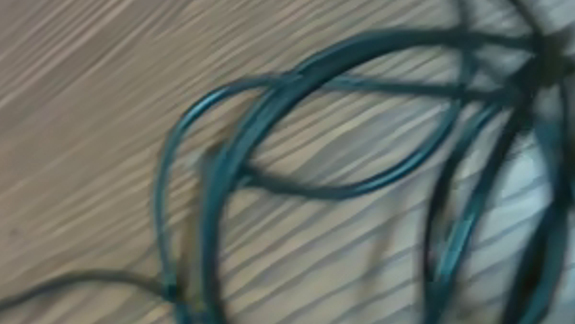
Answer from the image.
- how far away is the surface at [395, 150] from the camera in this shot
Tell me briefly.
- I'd estimate 21.7 centimetres.
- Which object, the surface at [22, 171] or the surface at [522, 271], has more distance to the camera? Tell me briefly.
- The surface at [22, 171], by depth.
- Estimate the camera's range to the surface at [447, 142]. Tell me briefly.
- I'd say 20.7 centimetres.
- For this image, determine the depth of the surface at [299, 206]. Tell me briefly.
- Approximately 23.5 centimetres.
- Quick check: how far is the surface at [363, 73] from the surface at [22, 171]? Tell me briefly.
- roughly 18.1 centimetres
